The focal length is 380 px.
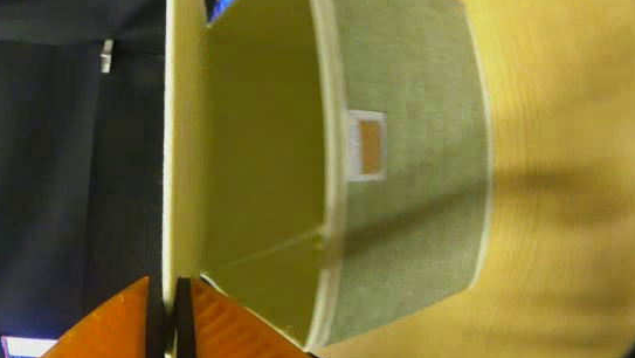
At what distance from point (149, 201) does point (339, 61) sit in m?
0.99

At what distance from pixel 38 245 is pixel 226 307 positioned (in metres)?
1.03

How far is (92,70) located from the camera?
936mm

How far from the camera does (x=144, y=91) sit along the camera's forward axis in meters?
1.02

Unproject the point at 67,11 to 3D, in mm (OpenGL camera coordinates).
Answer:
(-654, 528, -783)

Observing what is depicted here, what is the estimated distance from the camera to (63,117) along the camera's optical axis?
2.921 ft

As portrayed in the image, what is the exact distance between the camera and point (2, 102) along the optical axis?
781 mm

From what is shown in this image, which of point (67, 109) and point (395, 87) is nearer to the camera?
point (395, 87)

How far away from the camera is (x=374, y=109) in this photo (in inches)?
7.95

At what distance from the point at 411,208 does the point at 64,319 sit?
108.0 cm

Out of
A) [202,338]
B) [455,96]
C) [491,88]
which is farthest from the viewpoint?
[491,88]

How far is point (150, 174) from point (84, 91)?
0.35 m

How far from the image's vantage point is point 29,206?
0.83 metres

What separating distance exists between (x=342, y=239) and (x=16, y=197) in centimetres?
101.6

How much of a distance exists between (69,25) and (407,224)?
1.09m

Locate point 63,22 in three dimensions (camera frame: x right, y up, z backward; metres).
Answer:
(-0.688, 0.506, -0.817)

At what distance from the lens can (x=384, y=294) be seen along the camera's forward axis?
8.67 inches

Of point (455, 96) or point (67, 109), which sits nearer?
point (455, 96)

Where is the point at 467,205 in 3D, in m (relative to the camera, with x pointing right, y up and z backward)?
(0.114, -0.025, -0.272)

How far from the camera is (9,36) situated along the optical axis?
0.77m

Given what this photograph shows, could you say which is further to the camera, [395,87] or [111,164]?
[111,164]

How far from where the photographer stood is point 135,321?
0.337ft

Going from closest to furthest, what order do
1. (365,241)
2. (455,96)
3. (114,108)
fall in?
(365,241), (455,96), (114,108)
